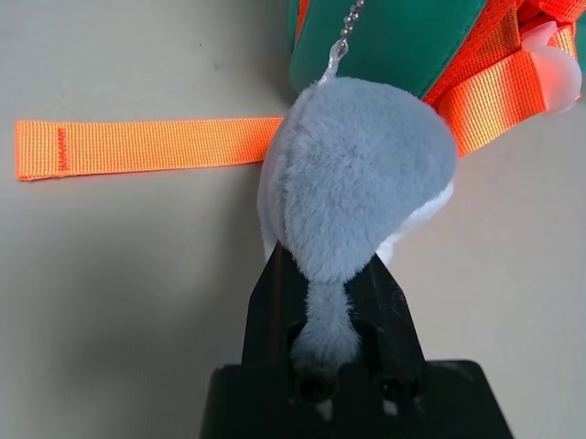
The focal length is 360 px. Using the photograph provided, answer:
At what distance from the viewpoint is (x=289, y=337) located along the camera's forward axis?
74 millimetres

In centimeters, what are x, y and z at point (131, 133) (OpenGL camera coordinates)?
(-6.8, 3.7, -14.9)

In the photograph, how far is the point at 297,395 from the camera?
61mm

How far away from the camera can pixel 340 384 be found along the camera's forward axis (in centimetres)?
6.2

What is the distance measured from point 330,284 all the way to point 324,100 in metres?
0.054

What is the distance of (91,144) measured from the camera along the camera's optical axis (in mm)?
142

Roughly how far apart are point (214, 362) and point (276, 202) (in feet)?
0.219

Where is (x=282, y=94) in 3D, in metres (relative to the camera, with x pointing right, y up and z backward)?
(-0.006, 0.064, -0.180)

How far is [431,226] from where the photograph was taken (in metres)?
0.173

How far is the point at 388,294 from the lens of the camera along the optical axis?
8.1 centimetres

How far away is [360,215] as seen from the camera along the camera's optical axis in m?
0.089

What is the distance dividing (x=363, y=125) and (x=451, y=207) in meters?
0.103

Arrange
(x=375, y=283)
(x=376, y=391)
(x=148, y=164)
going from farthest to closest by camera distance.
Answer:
(x=148, y=164) > (x=375, y=283) > (x=376, y=391)

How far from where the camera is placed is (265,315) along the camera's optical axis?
0.079 meters

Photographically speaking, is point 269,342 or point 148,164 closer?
point 269,342

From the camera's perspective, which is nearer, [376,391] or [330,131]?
[376,391]

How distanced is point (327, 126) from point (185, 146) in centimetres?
7.8
